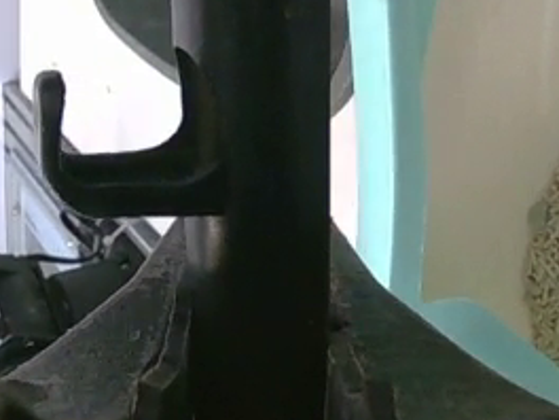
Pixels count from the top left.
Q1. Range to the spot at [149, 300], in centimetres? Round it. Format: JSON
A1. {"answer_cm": 11}

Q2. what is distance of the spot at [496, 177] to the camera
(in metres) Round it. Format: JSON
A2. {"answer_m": 0.28}

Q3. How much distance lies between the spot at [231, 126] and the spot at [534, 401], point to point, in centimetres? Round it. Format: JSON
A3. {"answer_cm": 4}

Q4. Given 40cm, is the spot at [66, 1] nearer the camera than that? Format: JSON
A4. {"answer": false}

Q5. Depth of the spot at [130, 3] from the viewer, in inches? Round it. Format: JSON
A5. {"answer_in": 18}

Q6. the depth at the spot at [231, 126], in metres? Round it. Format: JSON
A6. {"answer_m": 0.09}

